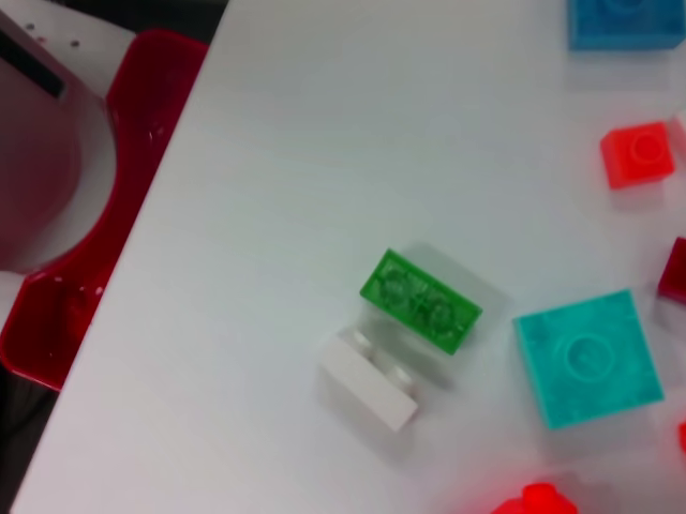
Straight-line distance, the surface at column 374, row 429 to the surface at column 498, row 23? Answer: 12.8 centimeters
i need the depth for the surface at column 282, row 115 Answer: 20.0 centimeters
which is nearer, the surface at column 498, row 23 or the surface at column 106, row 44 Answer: the surface at column 498, row 23
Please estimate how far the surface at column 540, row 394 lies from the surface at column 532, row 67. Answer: 9.7 centimeters
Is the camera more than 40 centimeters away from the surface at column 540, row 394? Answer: no
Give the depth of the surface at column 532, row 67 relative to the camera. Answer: 19.8 centimeters
